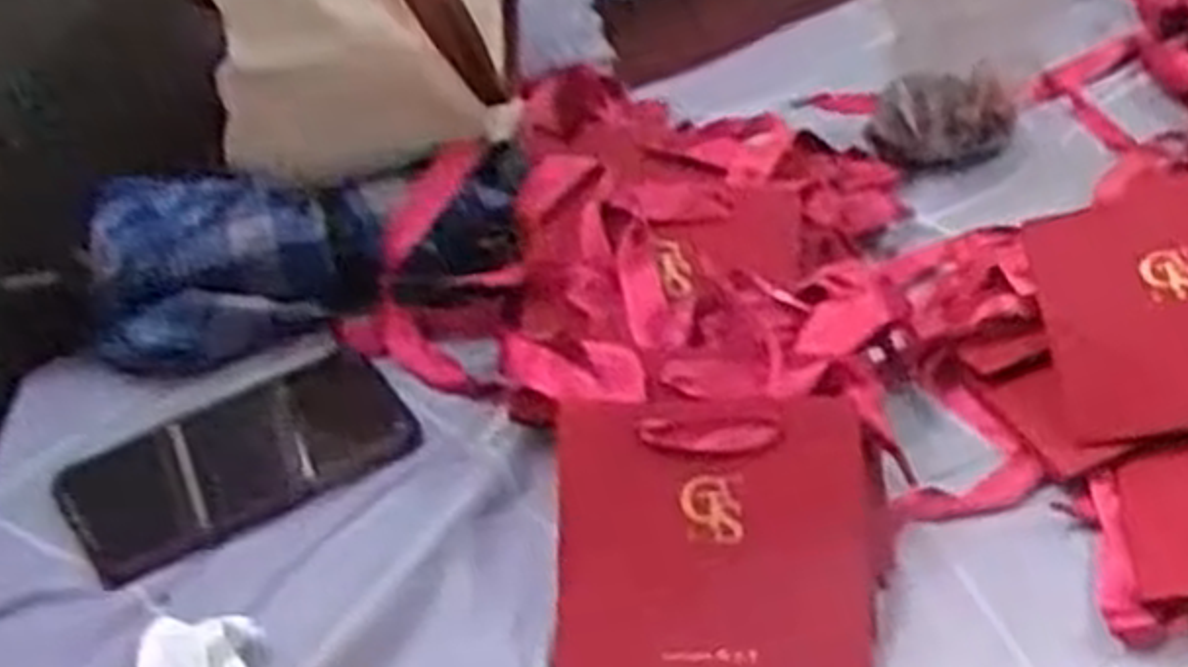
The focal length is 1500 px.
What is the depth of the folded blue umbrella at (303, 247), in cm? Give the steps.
Opposite edges: (87, 282), (513, 245)
Real size ~ 22.8 cm
Size in the image = sqrt((513 - 87)**2 + (282 - 245)**2) = 428 px
Distance = focal length * real size / size in the image = 1500 * 22.8 / 428 = 79.9 cm
